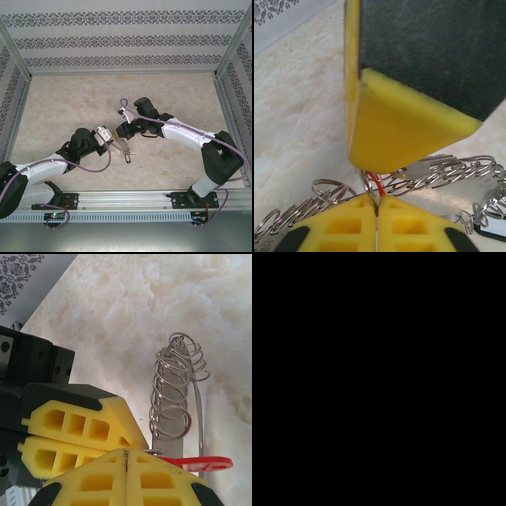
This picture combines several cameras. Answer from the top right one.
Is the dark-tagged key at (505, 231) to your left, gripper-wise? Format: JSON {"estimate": false}
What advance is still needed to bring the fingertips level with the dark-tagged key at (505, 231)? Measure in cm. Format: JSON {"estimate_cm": 5.0}
